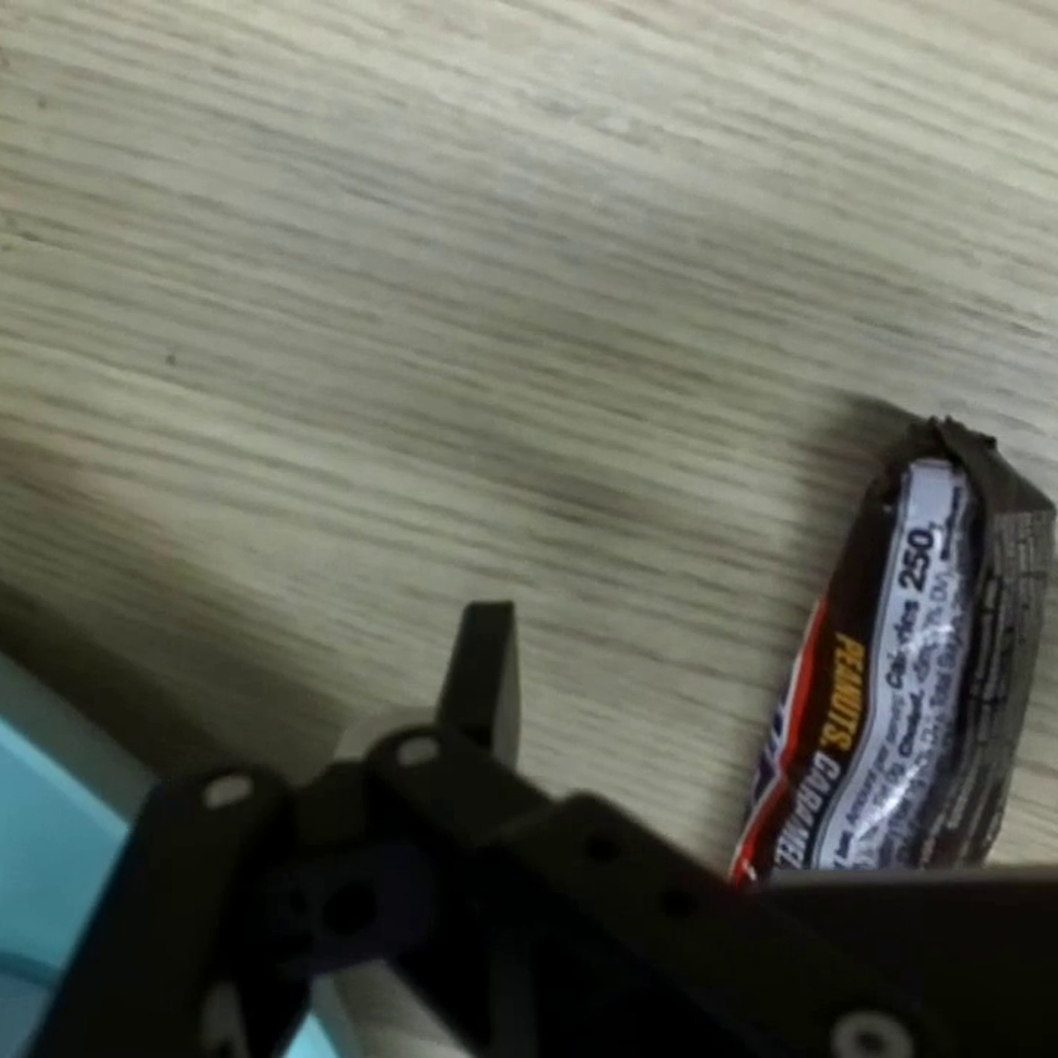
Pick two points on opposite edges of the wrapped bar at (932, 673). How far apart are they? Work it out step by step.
Actual size ≈ 3.4 cm
Endpoints: (803, 641), (1029, 697)
Size in the image = sqrt((1029 - 803)^2 + (697 - 641)^2) = 233 px
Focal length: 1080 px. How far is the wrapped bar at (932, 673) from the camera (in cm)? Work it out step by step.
Distance from the camera = focal length * actual size / size in the image = 1080 * 3.4 / 233 = 15.8 cm
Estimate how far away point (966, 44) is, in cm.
15.3
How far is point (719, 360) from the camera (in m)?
0.165
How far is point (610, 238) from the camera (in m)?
0.162
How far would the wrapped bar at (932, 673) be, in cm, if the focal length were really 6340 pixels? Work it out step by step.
Distance from the camera = focal length * actual size / size in the image = 6340 * 3.4 / 233 = 92.5 cm
